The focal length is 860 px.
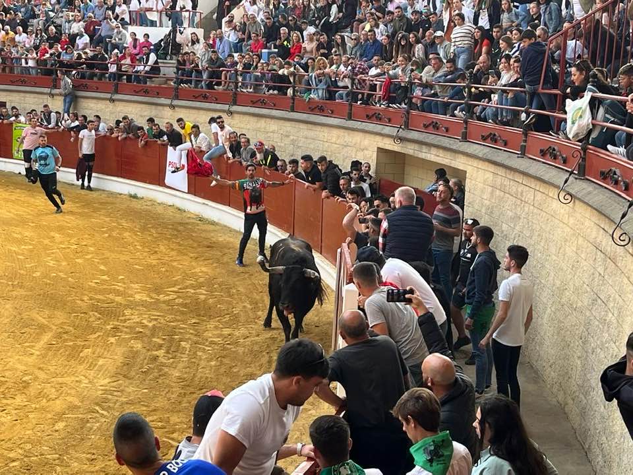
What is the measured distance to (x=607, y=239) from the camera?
24.4 feet

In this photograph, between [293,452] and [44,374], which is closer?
[293,452]

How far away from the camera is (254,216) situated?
570 inches

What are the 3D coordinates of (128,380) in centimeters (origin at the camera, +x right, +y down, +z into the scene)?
(-209, 159, 957)

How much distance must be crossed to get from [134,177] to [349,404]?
17685mm

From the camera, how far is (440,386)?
4.74 m

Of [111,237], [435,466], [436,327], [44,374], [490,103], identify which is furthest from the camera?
[111,237]

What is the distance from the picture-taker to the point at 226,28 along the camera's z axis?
1045 inches

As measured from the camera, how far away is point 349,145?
1753cm

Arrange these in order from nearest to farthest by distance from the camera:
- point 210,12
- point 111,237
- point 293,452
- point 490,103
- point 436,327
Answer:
point 293,452 < point 436,327 < point 490,103 < point 111,237 < point 210,12

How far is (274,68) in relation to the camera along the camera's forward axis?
2103 centimetres

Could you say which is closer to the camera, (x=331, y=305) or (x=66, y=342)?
(x=66, y=342)

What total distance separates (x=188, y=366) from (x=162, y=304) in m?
2.67

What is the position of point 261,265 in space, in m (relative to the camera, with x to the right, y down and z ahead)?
(-0.71, 0.36, 11.09)

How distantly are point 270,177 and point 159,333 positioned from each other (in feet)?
20.4

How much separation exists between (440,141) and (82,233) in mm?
7423

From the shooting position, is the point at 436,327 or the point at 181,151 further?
the point at 181,151

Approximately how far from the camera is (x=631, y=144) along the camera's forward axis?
7.70m

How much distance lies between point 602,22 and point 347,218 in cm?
400

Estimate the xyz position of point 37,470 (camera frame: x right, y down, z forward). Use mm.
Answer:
(-2391, 1995, 7379)

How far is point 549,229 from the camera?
934 centimetres

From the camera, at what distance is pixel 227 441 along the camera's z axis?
3.73 meters

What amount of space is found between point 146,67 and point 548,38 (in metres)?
15.9
